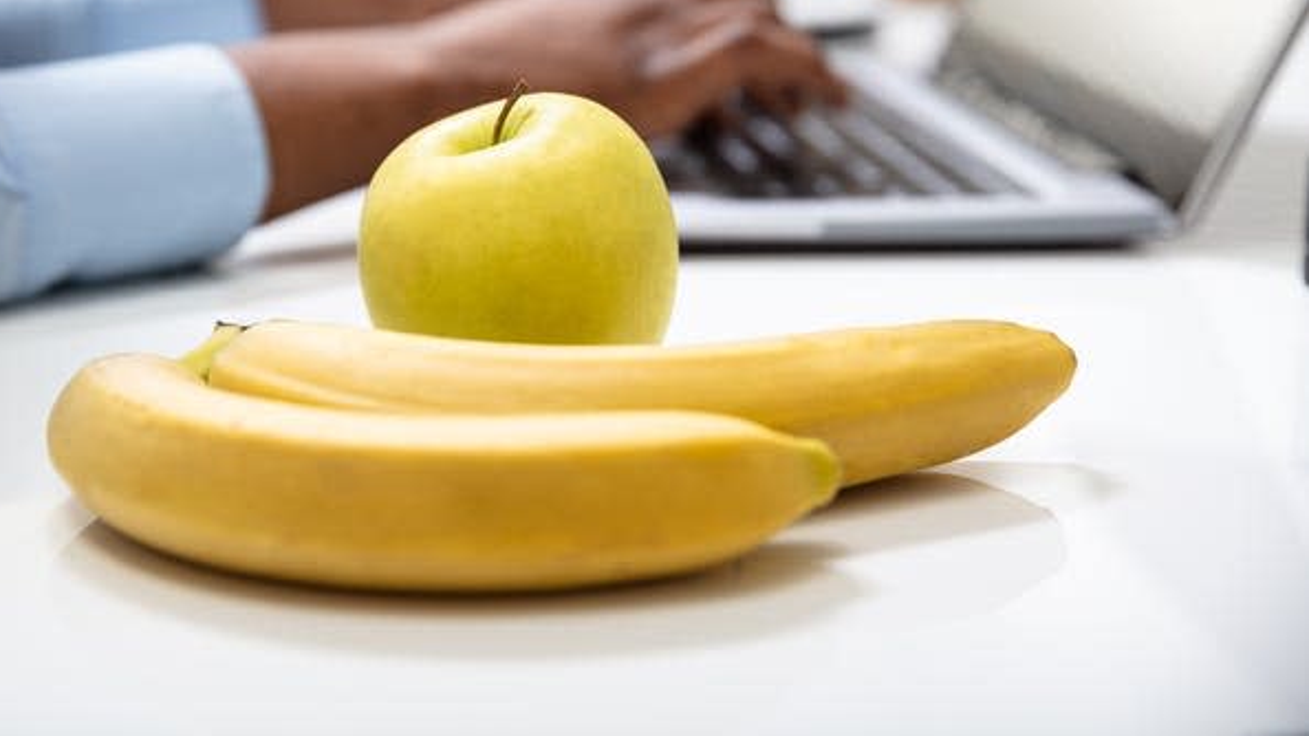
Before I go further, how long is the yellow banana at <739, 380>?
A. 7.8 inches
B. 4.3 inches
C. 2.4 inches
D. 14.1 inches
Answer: A.
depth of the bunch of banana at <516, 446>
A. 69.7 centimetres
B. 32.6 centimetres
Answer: A.
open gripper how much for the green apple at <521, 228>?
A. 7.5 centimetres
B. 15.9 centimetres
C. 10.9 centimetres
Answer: A.
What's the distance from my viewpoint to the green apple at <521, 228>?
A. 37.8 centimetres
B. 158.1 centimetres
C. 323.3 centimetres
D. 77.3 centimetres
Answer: D.
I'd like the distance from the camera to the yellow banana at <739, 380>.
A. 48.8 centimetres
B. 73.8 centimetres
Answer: B.
